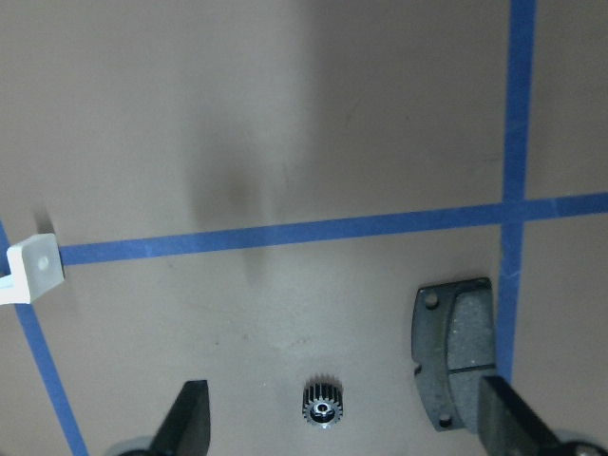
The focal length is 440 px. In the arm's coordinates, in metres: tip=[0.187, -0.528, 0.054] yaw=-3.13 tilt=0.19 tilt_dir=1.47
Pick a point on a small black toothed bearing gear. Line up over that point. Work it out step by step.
Small black toothed bearing gear: pixel (321, 404)
Going straight down, the gripper lands at: (334, 307)
Offset right in the picture ≈ -0.008 m
Offset up in the picture ≈ -0.056 m
Picture right, in the arm's axes = (cos(yaw), sin(yaw)) = (cos(-3.13), sin(-3.13)) = (-1.000, -0.012)
Picture up, in the arm's axes = (-sin(yaw), cos(yaw)) = (0.012, -1.000)
Move = offset right × picture right + offset up × picture up = -0.008 × (-1.000, -0.012) + (-0.056) × (0.012, -1.000) = (0.007, 0.056) m
New position = tip + move = (0.187, -0.528) + (0.007, 0.056) = (0.194, -0.472) m
Distance to move = √(0.007² + 0.056²) = 0.056 m
Lined up before moving (within 0.02 m)? 0.056 ≥ 0.02, so no
